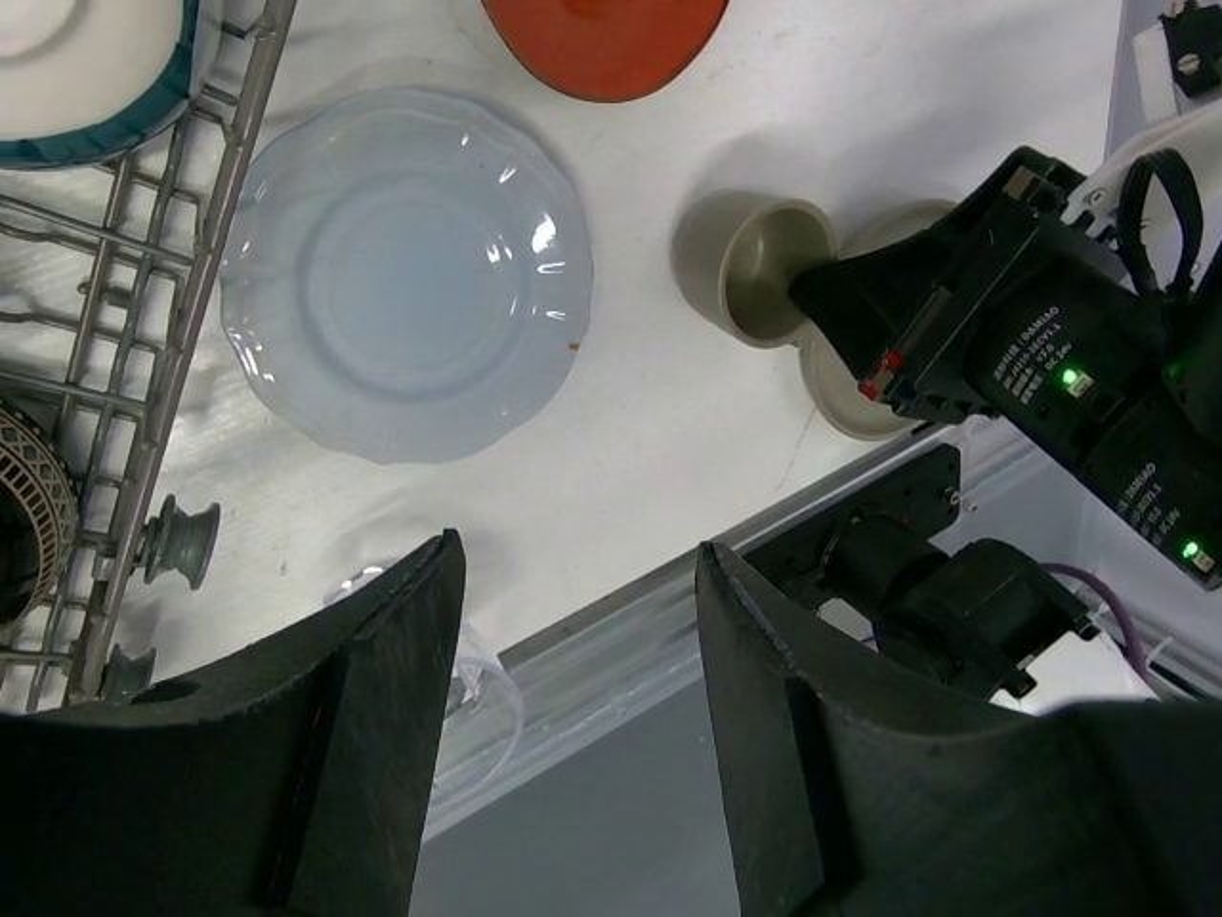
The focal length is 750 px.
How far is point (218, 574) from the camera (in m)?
0.33
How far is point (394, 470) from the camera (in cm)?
34.7
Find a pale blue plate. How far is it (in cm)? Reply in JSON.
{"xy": [409, 268], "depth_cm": 30.5}
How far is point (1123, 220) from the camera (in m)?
0.24
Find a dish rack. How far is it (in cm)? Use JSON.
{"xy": [138, 306], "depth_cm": 26.9}
